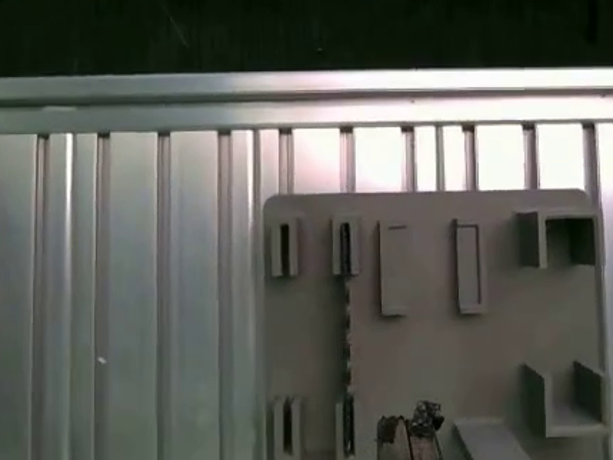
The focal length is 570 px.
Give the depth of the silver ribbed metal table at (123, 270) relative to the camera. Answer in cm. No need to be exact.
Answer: 38 centimeters
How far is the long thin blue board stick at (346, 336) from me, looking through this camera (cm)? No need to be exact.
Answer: 35 centimeters
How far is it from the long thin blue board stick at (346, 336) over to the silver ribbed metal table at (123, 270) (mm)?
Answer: 149 millimeters
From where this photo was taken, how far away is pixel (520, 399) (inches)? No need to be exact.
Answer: 14 inches
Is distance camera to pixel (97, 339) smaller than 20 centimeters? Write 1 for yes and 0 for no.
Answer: 0
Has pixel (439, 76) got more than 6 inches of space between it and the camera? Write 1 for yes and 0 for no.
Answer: 1
